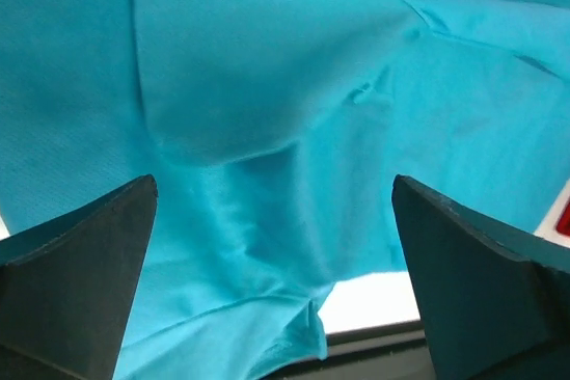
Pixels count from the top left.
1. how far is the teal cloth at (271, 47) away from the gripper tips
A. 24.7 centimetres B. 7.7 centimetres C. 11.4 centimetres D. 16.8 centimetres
B
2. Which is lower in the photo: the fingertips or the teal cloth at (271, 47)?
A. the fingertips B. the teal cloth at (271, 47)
A
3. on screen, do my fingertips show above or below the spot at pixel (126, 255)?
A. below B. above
B
